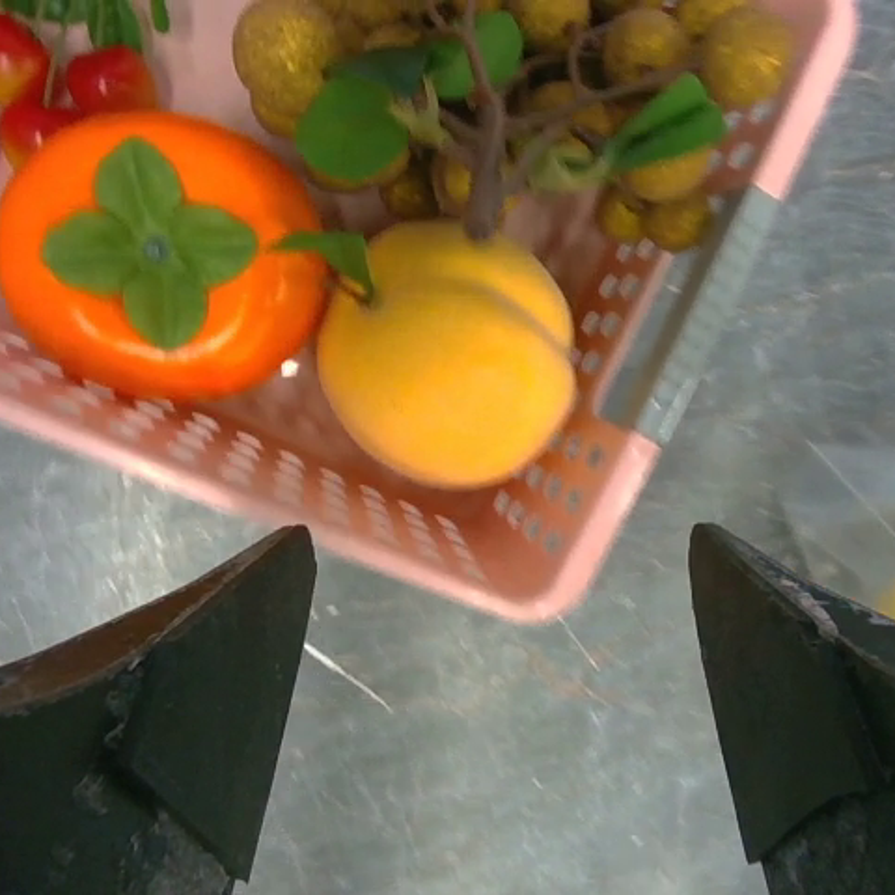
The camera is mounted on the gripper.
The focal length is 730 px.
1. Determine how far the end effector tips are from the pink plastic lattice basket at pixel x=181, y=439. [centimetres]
11 cm in a straight line.
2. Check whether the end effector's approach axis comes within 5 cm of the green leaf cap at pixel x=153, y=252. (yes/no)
No
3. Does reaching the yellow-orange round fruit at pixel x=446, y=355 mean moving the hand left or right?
Left.
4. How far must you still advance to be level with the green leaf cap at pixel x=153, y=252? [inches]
Estimated 3 in.
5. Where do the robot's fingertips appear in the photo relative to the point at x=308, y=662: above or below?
In the photo, the robot's fingertips are above the point at x=308, y=662.
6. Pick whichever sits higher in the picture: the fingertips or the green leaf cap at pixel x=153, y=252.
The green leaf cap at pixel x=153, y=252 is higher in the picture.
